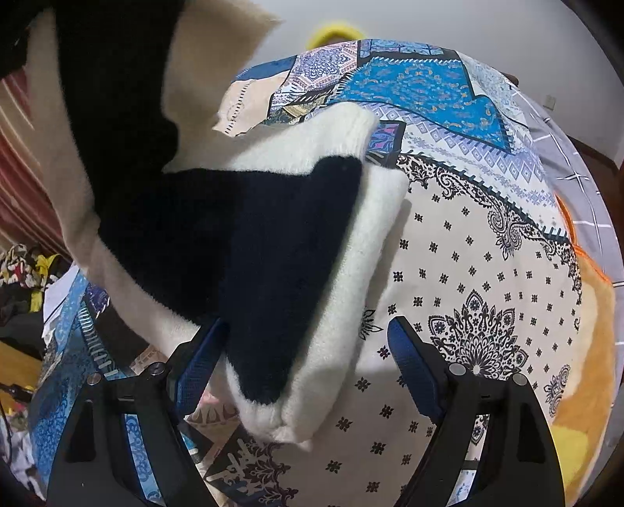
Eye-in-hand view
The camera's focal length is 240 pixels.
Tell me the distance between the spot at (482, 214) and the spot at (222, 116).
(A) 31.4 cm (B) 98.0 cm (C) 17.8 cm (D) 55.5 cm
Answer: D
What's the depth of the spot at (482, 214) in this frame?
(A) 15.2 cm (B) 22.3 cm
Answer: A
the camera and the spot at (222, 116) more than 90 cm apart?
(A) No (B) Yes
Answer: A
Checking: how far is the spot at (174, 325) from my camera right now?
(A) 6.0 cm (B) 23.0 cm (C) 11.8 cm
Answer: C
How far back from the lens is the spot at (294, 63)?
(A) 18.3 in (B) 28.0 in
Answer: A
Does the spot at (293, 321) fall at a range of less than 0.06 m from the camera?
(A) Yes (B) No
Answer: B
